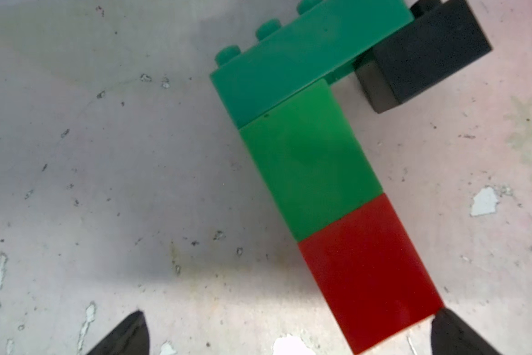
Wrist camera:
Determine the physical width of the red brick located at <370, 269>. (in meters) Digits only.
0.029
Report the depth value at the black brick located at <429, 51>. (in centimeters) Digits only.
9.4
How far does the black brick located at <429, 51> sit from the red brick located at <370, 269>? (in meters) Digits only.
0.064
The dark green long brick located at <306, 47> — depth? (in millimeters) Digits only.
93
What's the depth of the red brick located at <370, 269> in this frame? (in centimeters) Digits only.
9.0
